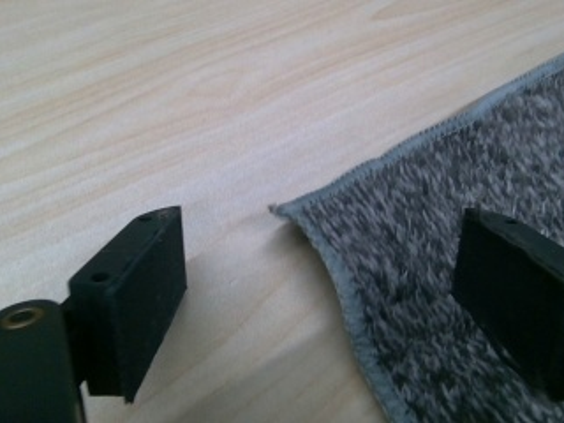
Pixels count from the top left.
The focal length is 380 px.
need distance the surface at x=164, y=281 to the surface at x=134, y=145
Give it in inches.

2.4 in

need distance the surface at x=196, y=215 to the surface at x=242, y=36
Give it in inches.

3.1 in

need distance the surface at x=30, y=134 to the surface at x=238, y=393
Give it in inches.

4.1 in

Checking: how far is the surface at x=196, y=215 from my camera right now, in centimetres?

11.7 cm

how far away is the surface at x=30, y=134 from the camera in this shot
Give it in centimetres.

12.3 cm

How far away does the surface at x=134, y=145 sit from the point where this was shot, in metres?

0.125 m

